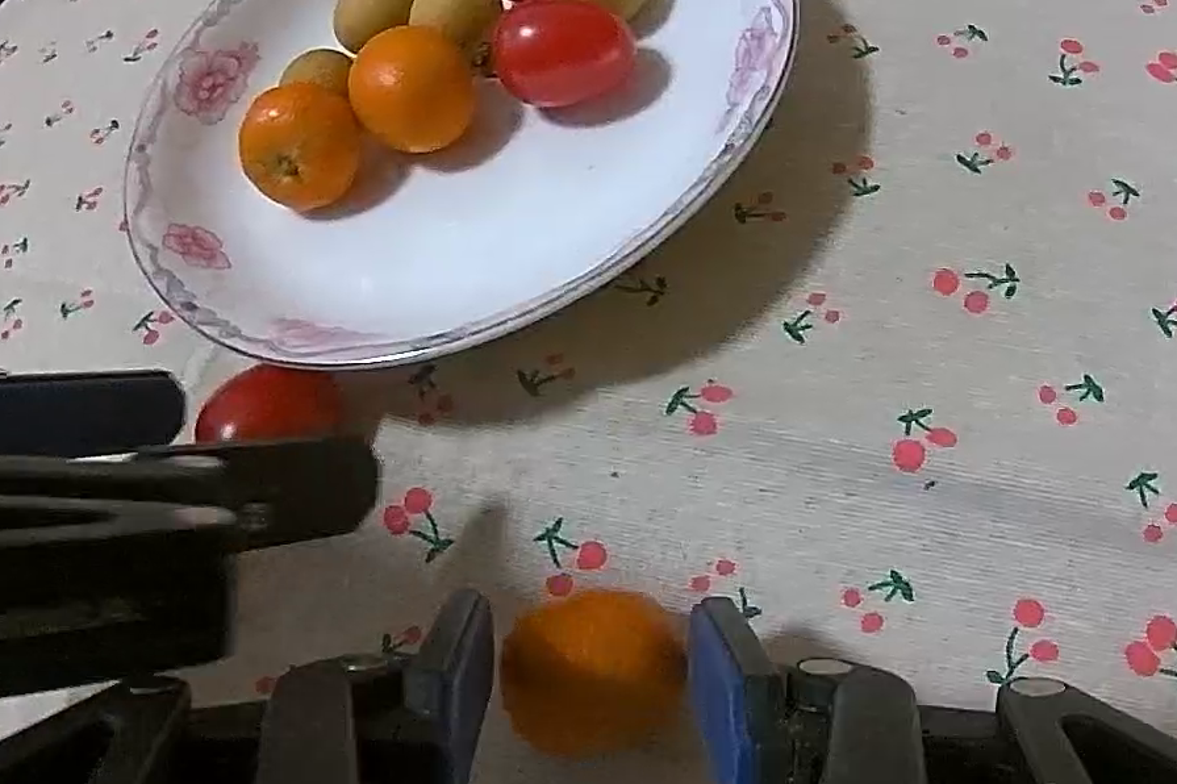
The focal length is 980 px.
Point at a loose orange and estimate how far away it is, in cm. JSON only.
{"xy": [592, 671], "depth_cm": 13.5}
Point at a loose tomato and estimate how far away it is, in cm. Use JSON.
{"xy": [268, 404], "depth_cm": 20.5}
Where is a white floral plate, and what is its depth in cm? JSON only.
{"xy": [442, 279], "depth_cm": 23.9}
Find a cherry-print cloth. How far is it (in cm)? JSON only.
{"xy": [1165, 265], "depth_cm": 19.5}
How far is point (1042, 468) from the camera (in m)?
0.18
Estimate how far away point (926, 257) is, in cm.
21.3
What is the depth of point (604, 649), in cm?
13.6
